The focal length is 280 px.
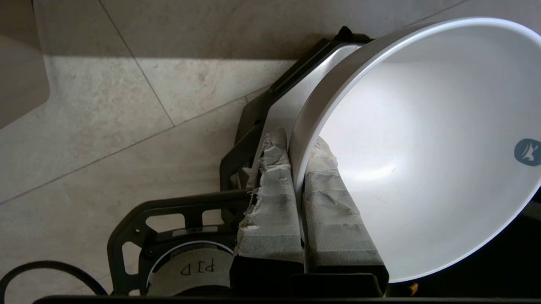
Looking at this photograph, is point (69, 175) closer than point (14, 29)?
No

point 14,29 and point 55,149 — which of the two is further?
point 55,149

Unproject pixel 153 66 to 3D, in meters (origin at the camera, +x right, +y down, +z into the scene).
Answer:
(-0.254, -0.192, 0.588)

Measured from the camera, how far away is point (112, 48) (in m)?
0.555

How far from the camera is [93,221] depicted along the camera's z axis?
72.0 cm

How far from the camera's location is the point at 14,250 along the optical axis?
0.706 metres

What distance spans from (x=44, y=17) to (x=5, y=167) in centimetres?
35.1

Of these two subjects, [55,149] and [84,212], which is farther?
[84,212]

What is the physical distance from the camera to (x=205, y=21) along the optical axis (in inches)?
22.45

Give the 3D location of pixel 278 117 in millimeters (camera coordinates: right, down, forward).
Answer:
(13, -63, 453)

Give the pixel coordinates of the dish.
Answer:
(422, 147)

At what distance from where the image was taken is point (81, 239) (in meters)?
0.735

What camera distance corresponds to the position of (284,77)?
45.7cm

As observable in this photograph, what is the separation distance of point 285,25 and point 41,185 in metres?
0.690

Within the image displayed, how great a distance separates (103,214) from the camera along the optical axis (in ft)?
2.356

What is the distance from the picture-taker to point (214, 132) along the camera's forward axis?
686mm

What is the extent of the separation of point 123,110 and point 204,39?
243mm

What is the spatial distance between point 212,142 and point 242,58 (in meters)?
0.220
